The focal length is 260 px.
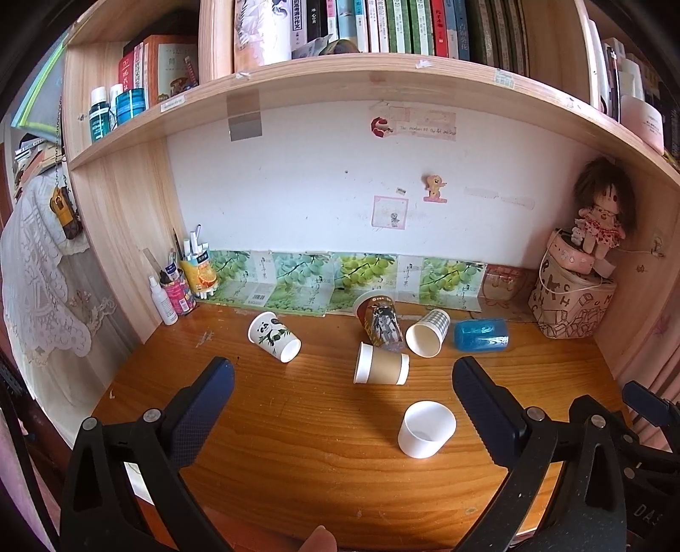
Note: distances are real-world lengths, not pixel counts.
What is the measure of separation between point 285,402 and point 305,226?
15.14 inches

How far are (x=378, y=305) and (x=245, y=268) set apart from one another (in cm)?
39.6

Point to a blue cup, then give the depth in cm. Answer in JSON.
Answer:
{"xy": [481, 334], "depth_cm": 44.8}

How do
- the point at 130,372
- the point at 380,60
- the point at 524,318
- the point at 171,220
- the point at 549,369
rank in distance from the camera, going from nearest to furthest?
1. the point at 380,60
2. the point at 549,369
3. the point at 130,372
4. the point at 524,318
5. the point at 171,220

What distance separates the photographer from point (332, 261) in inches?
24.86

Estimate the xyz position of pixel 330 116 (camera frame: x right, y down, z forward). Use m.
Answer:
(-0.019, -0.333, 0.442)

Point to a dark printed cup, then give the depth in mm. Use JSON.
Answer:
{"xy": [379, 321], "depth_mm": 473}

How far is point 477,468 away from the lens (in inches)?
10.98

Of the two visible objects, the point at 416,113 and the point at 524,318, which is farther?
the point at 524,318

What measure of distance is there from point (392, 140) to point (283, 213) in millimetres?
294

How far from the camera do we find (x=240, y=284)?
70.6 centimetres

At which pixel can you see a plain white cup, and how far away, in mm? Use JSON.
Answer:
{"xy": [426, 429], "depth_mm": 292}

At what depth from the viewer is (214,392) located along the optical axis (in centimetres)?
8.7

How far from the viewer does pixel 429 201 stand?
50.9 cm

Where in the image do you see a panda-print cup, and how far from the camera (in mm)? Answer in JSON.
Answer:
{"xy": [274, 336], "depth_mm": 463}

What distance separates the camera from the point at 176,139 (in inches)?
19.55

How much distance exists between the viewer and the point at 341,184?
524mm

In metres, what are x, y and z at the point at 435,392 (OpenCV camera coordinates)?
(0.166, 0.190, 0.406)

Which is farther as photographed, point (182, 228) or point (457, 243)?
point (182, 228)

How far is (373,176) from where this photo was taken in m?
0.50

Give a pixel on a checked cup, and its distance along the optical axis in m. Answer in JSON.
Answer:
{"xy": [427, 332], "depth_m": 0.464}

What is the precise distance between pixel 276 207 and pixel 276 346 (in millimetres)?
316

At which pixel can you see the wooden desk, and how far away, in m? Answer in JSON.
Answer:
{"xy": [305, 446], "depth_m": 0.340}
